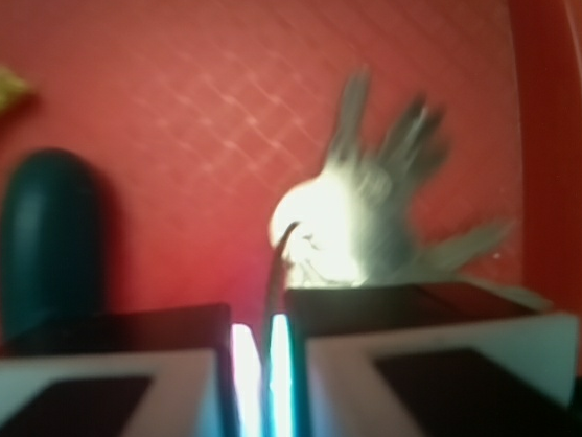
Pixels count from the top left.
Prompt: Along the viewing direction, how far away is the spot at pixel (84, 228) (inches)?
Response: 3.1 inches.

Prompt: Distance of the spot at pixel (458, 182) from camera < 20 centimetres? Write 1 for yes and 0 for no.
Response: 1

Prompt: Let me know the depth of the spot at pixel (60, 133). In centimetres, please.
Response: 8.9 centimetres.

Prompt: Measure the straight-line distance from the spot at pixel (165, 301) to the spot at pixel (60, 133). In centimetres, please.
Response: 5.6 centimetres.

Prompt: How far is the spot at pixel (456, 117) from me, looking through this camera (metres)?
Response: 0.100 metres.

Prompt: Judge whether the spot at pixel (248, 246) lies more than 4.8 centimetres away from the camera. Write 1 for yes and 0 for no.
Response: 1

